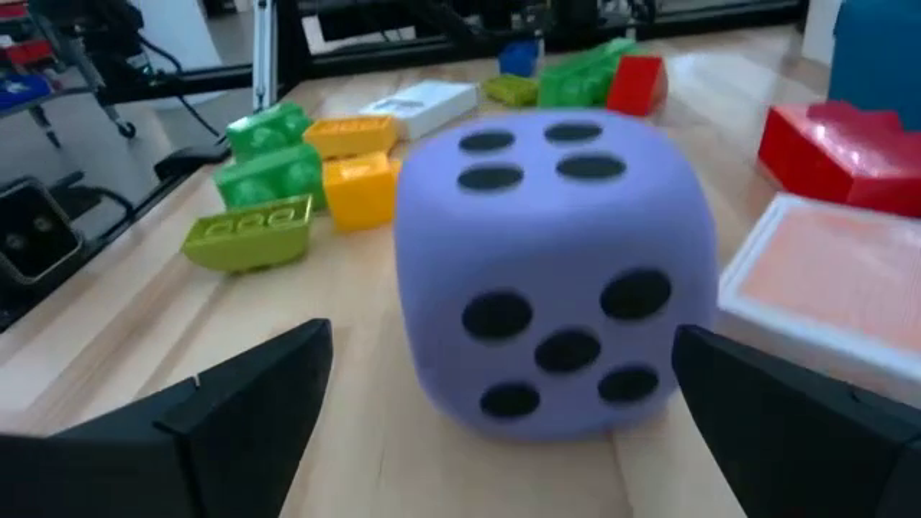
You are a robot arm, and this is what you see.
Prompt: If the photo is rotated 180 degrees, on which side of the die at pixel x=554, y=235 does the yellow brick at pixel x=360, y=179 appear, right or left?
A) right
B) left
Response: A

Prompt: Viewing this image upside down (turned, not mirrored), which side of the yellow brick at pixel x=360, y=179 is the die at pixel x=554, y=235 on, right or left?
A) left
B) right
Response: A

